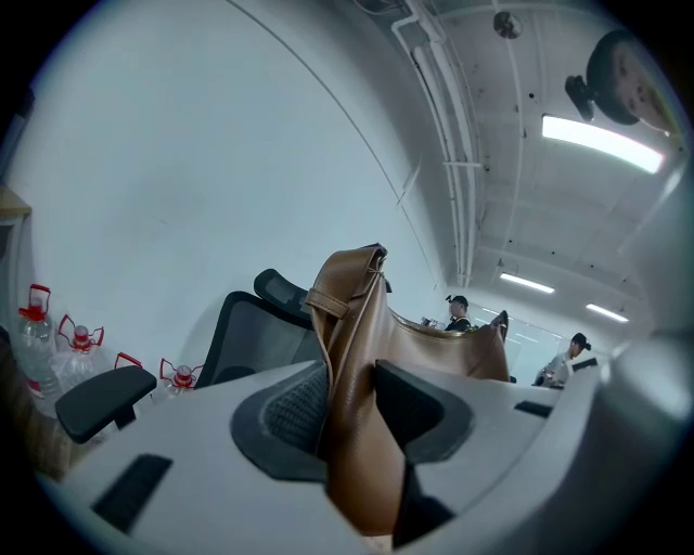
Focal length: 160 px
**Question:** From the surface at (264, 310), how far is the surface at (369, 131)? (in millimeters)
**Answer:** Estimated: 1426 mm.

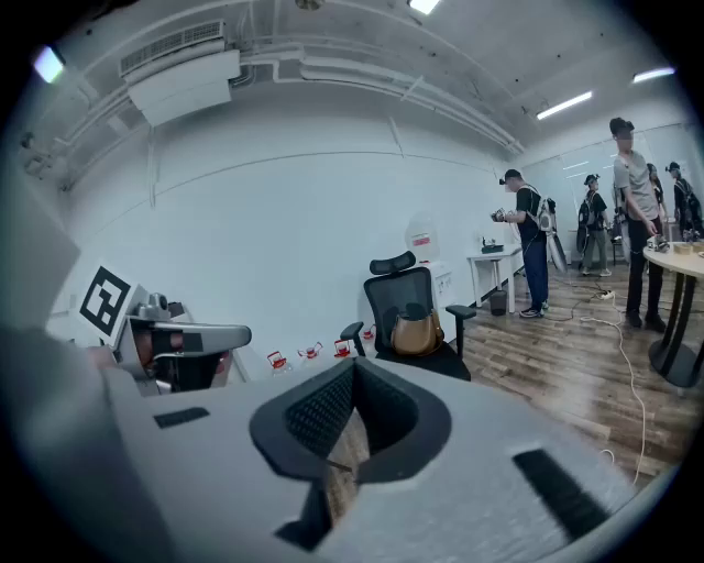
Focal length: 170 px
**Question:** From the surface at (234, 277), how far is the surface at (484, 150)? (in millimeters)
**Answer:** Estimated: 4689 mm.

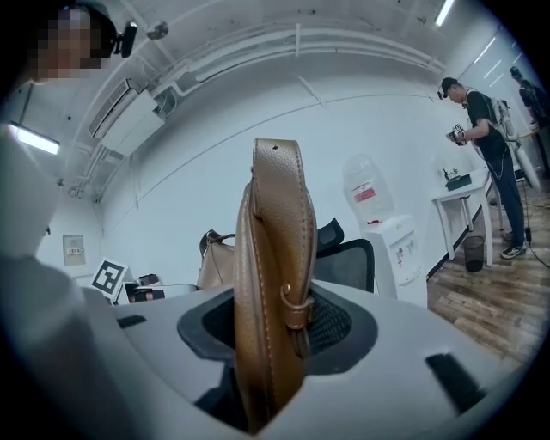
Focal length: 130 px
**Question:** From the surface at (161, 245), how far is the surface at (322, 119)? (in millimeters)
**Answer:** Estimated: 2135 mm.

